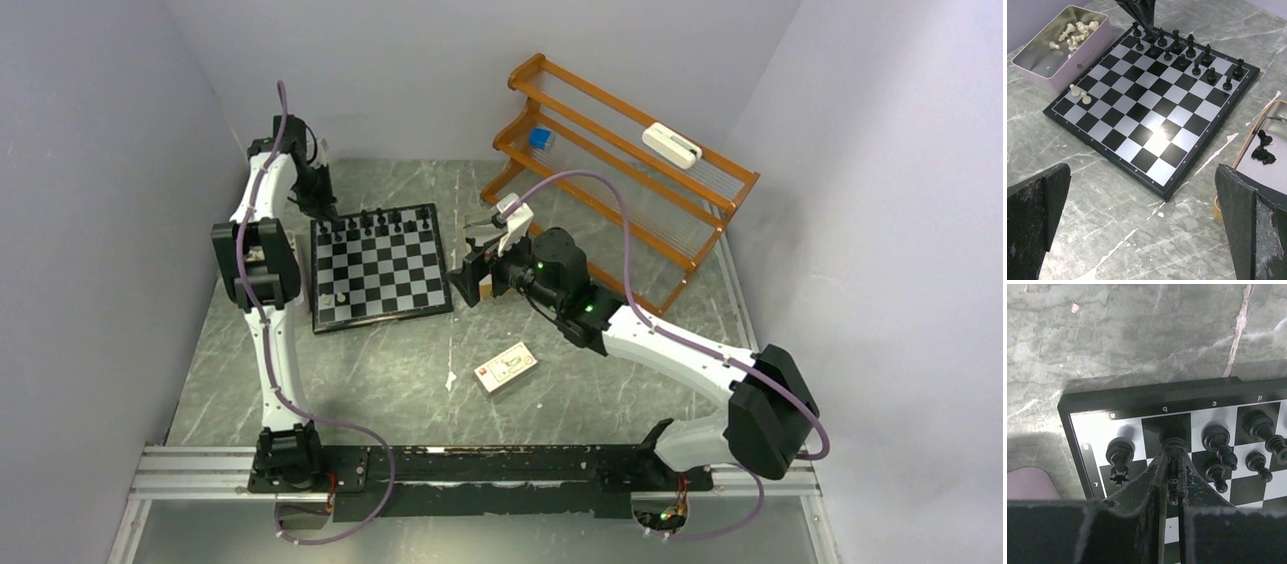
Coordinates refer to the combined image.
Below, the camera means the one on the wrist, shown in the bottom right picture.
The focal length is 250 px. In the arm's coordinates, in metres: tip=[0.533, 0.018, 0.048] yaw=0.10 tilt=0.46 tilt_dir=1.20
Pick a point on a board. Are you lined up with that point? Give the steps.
Board: at (1201, 398)
Spot straight below the gripper: (1169, 437)
Gap right in the picture ≈ 0.021 m
Gap up in the picture ≈ 0.026 m
Picture right, in the arm's axes = (cos(yaw), sin(yaw)) = (cos(0.10), sin(0.10)) = (0.995, 0.100)
Picture up, in the arm's axes = (-sin(yaw), cos(yaw)) = (-0.100, 0.995)
Move = gap right × picture right + gap up × picture up = 0.021 × (0.995, 0.100) + 0.026 × (-0.100, 0.995) = (0.018, 0.028) m
Goal = tip + move = (0.533, 0.018) + (0.018, 0.028) = (0.551, 0.046) m
Length of the move = √(0.018² + 0.028²) = 0.033 m
Lined up (within 0.02 m)? 0.033 ≥ 0.02, so no
